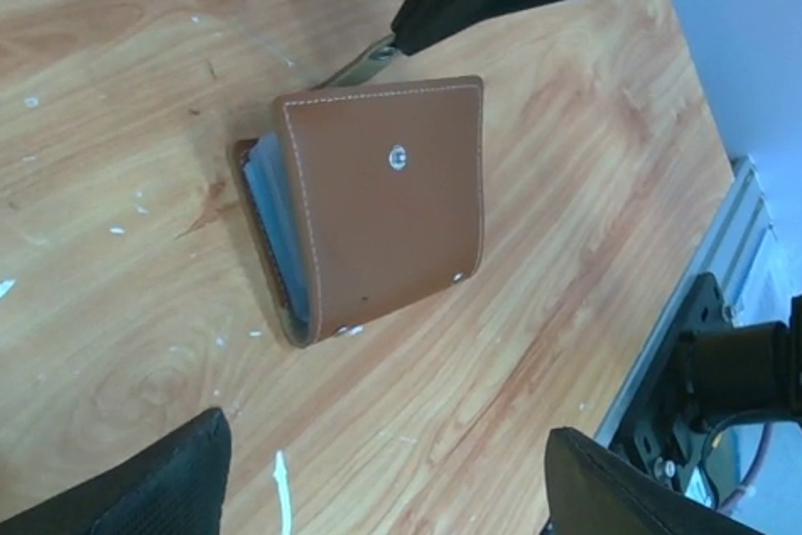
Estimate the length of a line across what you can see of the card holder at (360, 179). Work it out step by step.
Real size ≈ 7.9 cm
Edges: (355, 88), (375, 318)
Apparent size = √((375 − 355)² + (318 − 88)²) = 231 px
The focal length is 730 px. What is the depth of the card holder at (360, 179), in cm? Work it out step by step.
Distance from the camera = focal length × real size / apparent size = 730 × 7.9 / 231 = 25.0 cm
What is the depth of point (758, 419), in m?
0.44
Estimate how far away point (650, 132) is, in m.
0.52
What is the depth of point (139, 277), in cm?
21.5
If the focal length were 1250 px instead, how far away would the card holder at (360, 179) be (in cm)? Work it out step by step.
Distance from the camera = focal length × real size / apparent size = 1250 × 7.9 / 231 = 42.7 cm
